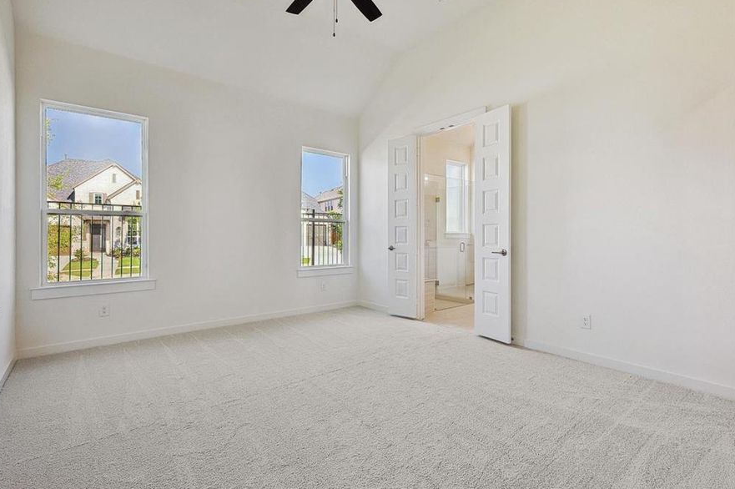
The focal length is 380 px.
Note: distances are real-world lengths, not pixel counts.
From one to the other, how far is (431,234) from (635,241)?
138 inches

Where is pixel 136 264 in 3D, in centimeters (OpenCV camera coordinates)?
(-248, 22, 401)

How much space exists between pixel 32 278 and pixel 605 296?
16.7ft

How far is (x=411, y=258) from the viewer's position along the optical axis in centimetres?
497

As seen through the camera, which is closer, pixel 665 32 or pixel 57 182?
pixel 665 32

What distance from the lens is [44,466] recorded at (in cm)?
180

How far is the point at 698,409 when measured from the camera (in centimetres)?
243

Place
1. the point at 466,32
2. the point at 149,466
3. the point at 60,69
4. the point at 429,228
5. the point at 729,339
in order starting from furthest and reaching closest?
the point at 429,228 → the point at 466,32 → the point at 60,69 → the point at 729,339 → the point at 149,466

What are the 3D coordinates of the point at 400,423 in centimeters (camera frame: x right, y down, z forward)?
(20, 106, 222)

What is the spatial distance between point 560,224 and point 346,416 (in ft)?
8.55

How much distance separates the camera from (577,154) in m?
3.40

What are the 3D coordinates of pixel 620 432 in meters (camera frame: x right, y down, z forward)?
(1.42, 1.06, 2.13)

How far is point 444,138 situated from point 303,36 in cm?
344

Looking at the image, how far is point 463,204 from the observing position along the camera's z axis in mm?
7095

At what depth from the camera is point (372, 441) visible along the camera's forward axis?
2032 mm

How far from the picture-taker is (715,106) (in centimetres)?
266

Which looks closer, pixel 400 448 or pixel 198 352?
pixel 400 448

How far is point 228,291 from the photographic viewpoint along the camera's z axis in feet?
15.0

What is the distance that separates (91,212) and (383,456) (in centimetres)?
367

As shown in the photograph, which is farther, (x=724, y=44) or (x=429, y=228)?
(x=429, y=228)

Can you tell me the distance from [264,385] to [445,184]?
199 inches

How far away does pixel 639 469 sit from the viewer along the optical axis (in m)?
1.80

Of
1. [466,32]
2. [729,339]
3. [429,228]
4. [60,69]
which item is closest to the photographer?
[729,339]
